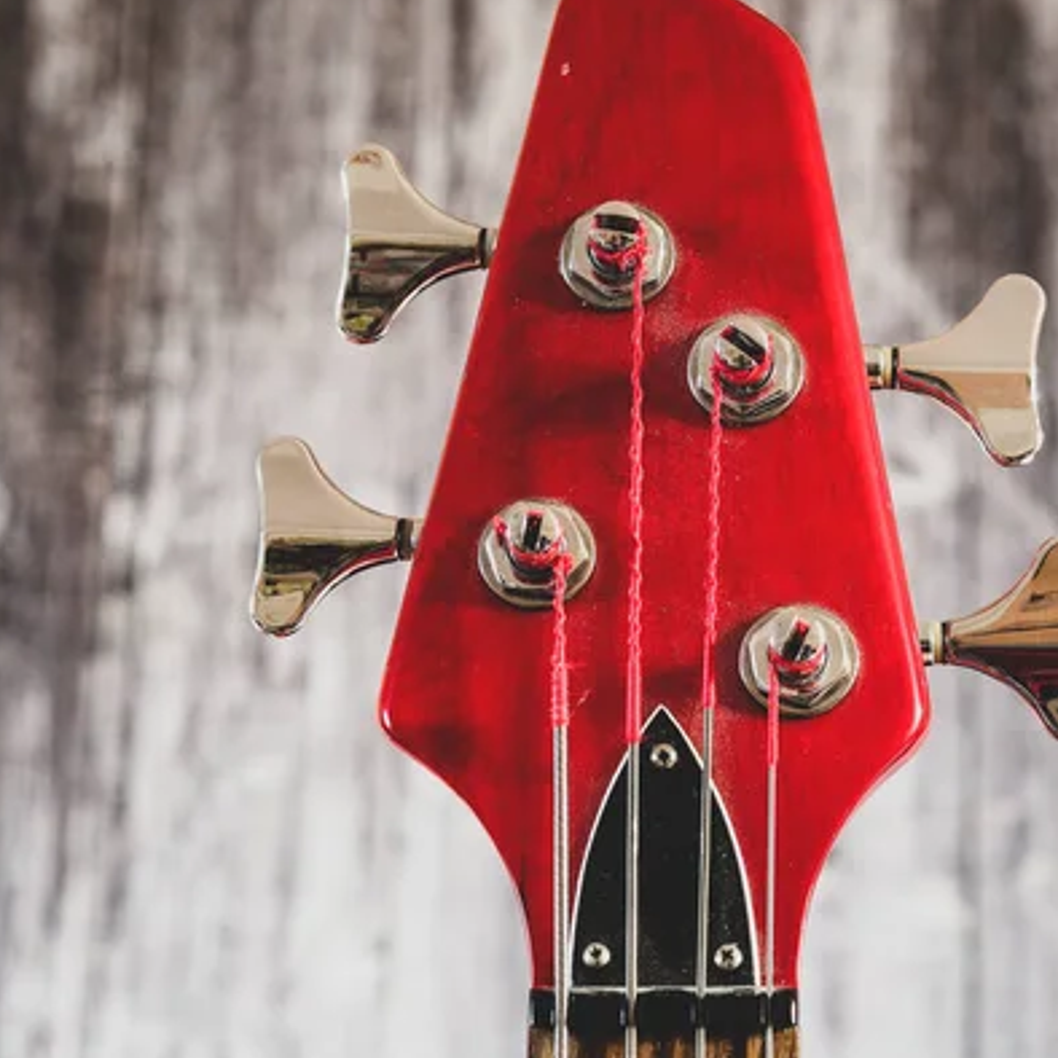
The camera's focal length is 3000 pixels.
<question>Say the depth of the string post @ (801, 659).</question>
<answer>about 46.0 cm</answer>
<question>Depth of the tuning peg @ (1032, 640) from the viewer?</question>
<answer>about 46.9 cm</answer>
<question>What's the depth of pixel (573, 812) in this frame?</question>
<answer>about 46.3 cm</answer>
<question>Depth of pixel (455, 584) from the viewer?</question>
<answer>about 47.2 cm</answer>
<question>Where along the depth axis is pixel (635, 648), counting from the camera?</question>
<answer>about 46.2 cm</answer>
<question>depth from camera for pixel (828, 763)</question>
<answer>about 46.2 cm</answer>
<question>If you measured straight from the string post @ (801, 659) to the tuning peg @ (1032, 640) with a ruler, what would you get?</question>
<answer>about 3.8 cm</answer>
